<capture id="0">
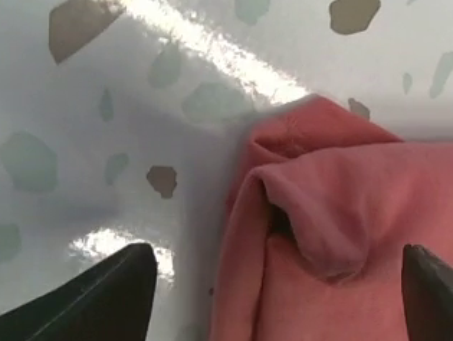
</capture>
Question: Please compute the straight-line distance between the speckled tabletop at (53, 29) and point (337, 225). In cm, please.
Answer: ~9 centimeters

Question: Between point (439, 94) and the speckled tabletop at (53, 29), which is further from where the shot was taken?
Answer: Point (439, 94)

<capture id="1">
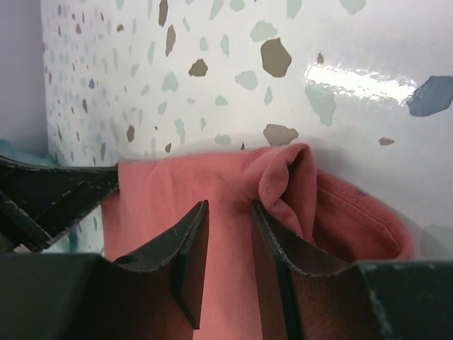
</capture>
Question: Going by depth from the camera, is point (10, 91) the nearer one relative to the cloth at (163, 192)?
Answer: No

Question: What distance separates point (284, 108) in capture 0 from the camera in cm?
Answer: ~18 centimeters

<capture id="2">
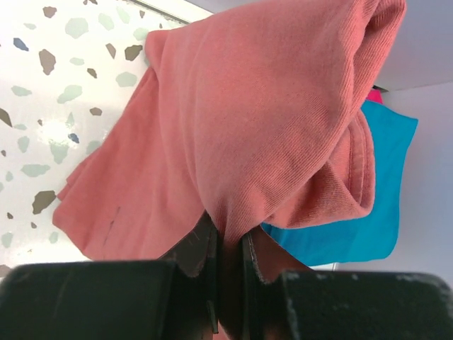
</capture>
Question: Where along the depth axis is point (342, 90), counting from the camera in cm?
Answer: ~9 centimeters

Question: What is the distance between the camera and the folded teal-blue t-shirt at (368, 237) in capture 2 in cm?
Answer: ~35 centimeters

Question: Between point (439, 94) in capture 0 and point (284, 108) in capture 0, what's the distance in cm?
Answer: ~6 centimeters

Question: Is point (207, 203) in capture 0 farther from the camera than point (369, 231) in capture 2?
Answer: No

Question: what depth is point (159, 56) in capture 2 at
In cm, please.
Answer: ~26 centimeters

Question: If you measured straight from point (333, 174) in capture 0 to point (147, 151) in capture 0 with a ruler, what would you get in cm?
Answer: ~5 centimeters

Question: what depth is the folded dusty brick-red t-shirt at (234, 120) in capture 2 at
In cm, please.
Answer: ~11 centimeters

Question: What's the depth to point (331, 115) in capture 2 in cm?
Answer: ~9 centimeters

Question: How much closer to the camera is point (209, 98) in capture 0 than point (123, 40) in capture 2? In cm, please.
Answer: 10 centimeters

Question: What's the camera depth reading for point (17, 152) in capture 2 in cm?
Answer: ~24 centimeters

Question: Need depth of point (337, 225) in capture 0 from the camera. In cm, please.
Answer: ~15 centimeters

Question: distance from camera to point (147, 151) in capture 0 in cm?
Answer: ~17 centimeters

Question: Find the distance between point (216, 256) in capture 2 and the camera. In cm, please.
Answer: ~8 centimeters

